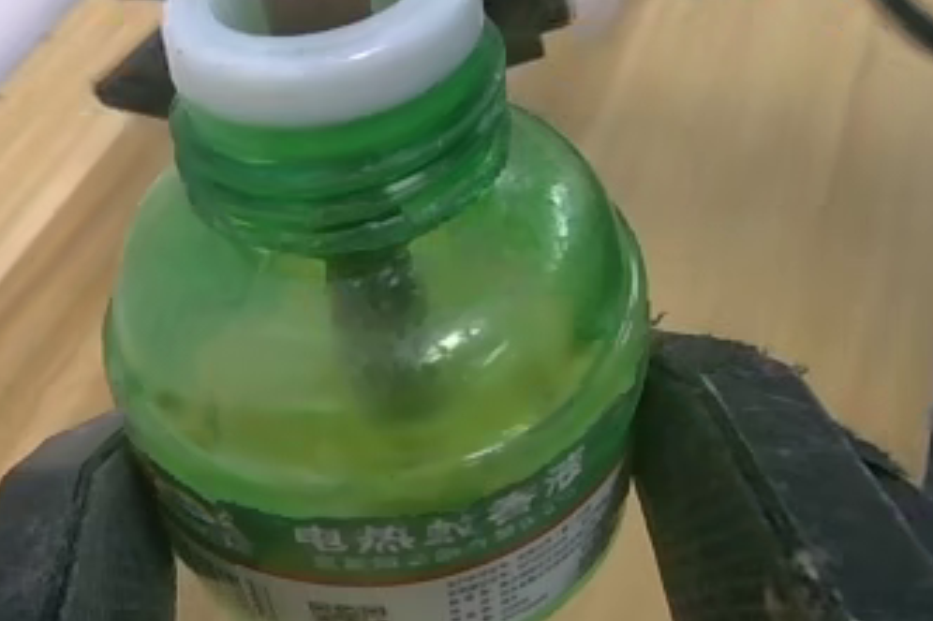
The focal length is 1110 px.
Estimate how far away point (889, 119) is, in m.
0.318
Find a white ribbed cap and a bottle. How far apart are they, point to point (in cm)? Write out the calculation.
White ribbed cap: at (338, 74), depth ≈ 6.8 cm
Bottle: at (375, 332), depth ≈ 7.7 cm
Gap across the image ≈ 1.6 cm
Depth gap = 7.7 - 6.8 = 0.9 cm
Straight-line distance = √(gap across the image² + depth gap²) = √(1.6² + 0.9²) = 1.8 cm
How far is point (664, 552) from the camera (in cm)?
9.3
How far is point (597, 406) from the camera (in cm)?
8.1
